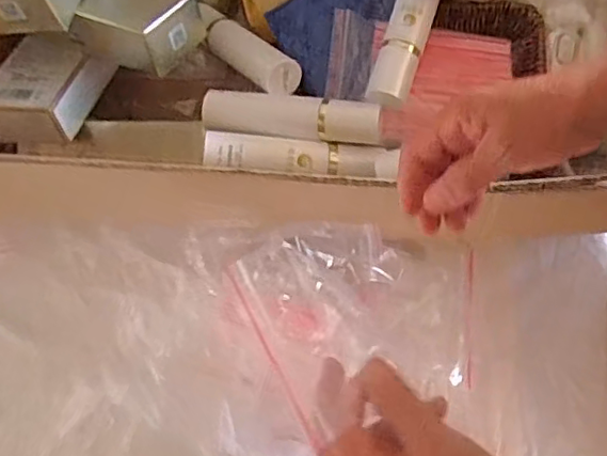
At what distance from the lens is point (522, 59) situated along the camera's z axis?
0.618 metres

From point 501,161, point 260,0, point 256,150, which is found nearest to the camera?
point 501,161

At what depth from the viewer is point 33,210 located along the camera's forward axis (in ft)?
2.122

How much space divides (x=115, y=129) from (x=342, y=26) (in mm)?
247

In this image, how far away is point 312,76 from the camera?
2.160ft

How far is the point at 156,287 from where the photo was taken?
689 millimetres

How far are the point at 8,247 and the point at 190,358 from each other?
238 millimetres

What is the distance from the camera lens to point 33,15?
59.3 cm

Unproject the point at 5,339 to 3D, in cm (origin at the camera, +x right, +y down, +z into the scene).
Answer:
(-29.6, 10.9, 73.3)

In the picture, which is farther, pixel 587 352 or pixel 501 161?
pixel 587 352

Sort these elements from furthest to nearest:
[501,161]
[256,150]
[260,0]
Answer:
[260,0] > [256,150] > [501,161]

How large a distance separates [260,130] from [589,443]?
1.470 feet

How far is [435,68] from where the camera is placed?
62.6cm

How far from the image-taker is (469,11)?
0.627 m

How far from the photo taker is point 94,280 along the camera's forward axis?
73.0 centimetres

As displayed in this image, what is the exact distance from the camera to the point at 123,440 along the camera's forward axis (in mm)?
668

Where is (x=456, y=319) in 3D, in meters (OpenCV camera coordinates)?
(0.153, 0.090, 0.625)

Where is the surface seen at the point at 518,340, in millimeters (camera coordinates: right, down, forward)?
(216, 112, 622)

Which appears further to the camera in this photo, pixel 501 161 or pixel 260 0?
pixel 260 0

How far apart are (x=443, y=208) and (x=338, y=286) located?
0.912ft

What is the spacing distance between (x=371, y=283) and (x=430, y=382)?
0.112 m

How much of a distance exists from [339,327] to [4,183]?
0.313 m

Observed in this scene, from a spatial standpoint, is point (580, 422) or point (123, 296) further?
point (123, 296)
